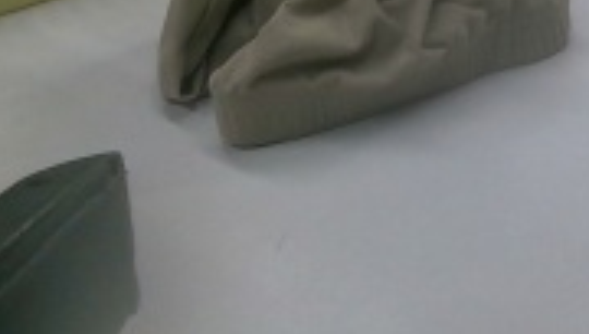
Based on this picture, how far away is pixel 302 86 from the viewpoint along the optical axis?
0.269 m

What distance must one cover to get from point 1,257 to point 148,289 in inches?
6.25

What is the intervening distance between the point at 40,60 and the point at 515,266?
26.3 centimetres

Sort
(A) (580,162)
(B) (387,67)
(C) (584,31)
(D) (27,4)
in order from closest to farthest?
(A) (580,162) → (B) (387,67) → (C) (584,31) → (D) (27,4)

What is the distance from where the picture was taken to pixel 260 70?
26.4 centimetres

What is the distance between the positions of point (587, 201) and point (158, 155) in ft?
0.528

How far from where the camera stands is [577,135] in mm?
256

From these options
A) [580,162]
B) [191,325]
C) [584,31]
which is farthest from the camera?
[584,31]

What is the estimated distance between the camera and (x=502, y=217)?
0.226m

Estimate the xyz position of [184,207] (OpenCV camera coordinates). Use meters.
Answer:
(-0.036, 0.014, 0.256)

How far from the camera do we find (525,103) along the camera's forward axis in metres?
0.280

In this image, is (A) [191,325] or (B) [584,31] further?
(B) [584,31]

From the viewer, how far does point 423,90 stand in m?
0.282

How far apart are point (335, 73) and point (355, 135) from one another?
0.084 ft

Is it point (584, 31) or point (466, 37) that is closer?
point (466, 37)

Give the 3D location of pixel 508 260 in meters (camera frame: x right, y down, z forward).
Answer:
(0.065, 0.028, 0.210)

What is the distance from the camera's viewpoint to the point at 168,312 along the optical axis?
0.704 feet

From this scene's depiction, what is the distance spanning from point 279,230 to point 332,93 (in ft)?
0.205

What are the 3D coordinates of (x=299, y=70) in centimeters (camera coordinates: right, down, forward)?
(0.3, -3.7, 27.1)

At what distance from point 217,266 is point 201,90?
106mm

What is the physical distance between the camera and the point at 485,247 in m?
0.216

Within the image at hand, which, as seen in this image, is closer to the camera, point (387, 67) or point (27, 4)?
point (387, 67)

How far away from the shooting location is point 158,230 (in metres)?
0.247
